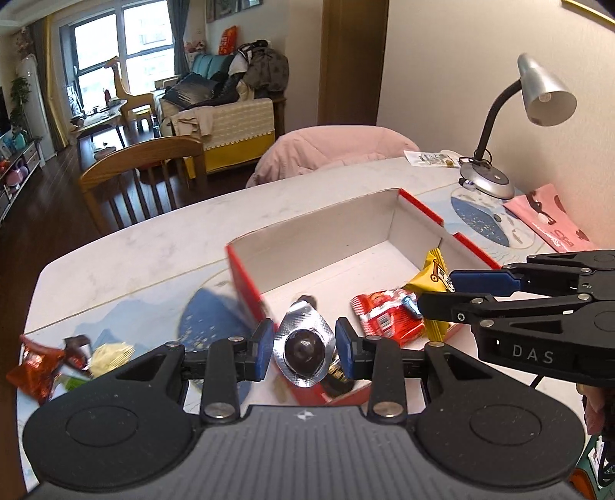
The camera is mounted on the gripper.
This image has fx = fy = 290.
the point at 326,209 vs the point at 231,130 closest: point at 326,209
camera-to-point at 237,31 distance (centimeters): 222.2
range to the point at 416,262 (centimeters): 44.6
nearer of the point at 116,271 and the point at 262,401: point at 262,401
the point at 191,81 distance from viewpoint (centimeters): 208.3
